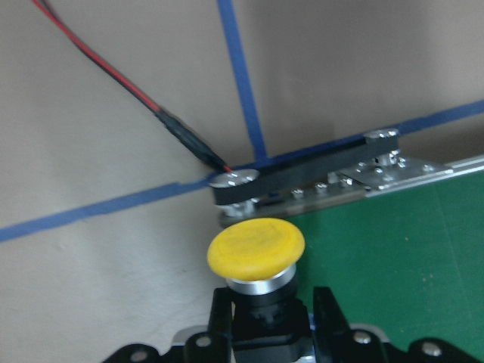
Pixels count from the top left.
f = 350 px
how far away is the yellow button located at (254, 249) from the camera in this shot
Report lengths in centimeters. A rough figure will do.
About 14 cm
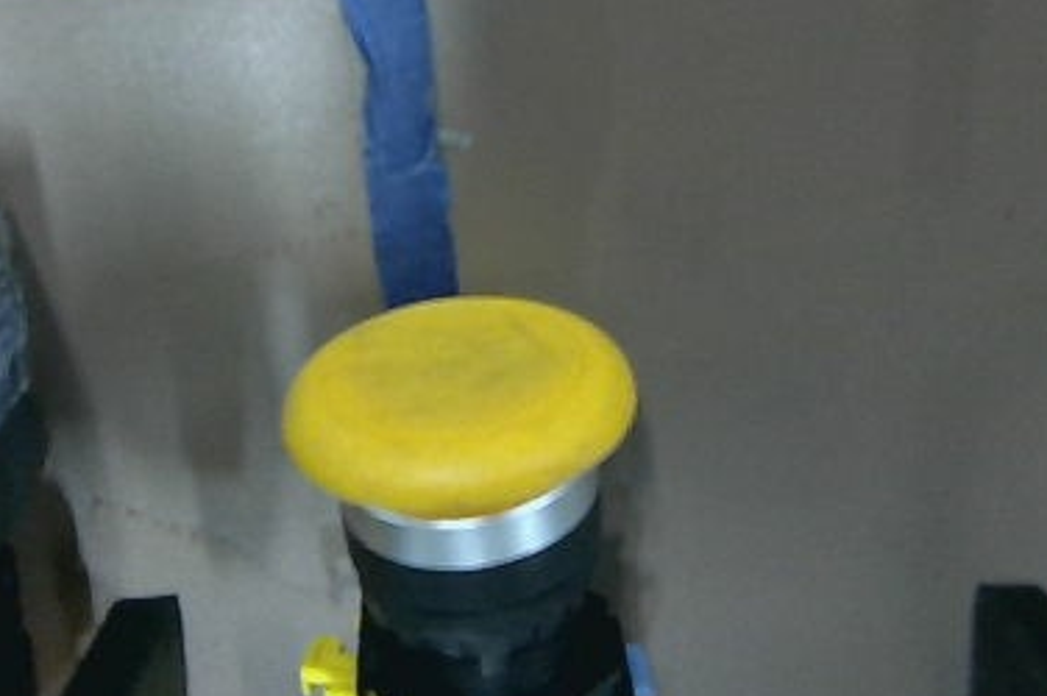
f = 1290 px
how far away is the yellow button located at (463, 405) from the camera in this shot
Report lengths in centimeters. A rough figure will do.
About 14 cm
